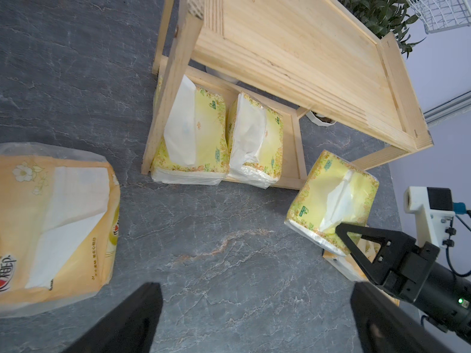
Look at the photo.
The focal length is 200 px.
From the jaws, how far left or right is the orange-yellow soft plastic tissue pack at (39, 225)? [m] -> Should be 0.20 meters to the left.
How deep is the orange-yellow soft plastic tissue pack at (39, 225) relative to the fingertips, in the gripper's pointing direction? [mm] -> It's 89 millimeters.
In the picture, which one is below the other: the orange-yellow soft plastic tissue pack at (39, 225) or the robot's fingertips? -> In the picture, the robot's fingertips are below the orange-yellow soft plastic tissue pack at (39, 225).
